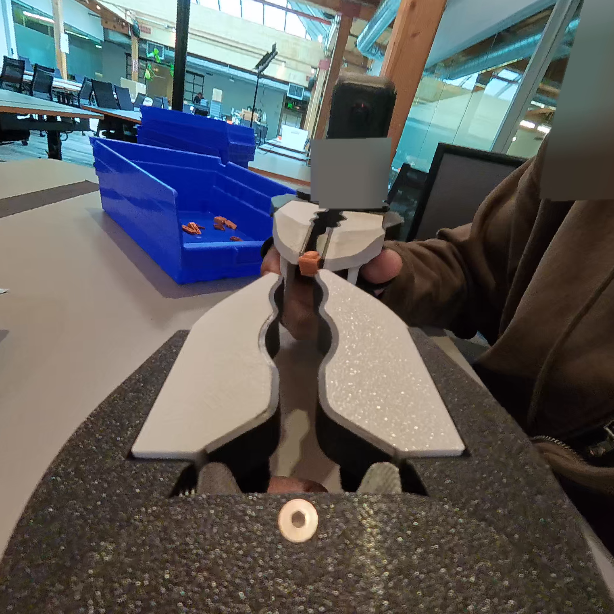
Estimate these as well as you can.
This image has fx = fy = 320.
Query: Give me the depth of point (125, 408).
Options: 0.071 m | 0.100 m
Result: 0.071 m
Query: So which is further, point (98, 249) or point (100, 462)?
Options: point (100, 462) | point (98, 249)
Result: point (98, 249)
Query: Is point (599, 486) or point (411, 393) the nearer one?
Options: point (599, 486) | point (411, 393)
Result: point (411, 393)
Query: What is the distance between the camera and point (207, 389)?
Options: 0.108 m | 0.076 m
Result: 0.076 m
Query: Need depth of point (80, 453) from the camera.
Options: 0.034 m | 0.116 m | 0.214 m | 0.063 m
Result: 0.063 m
Query: If you stretched a string from point (100, 462) straight to point (411, 393), how long would it be?
Options: 0.022 m | 0.038 m | 0.066 m
Result: 0.066 m
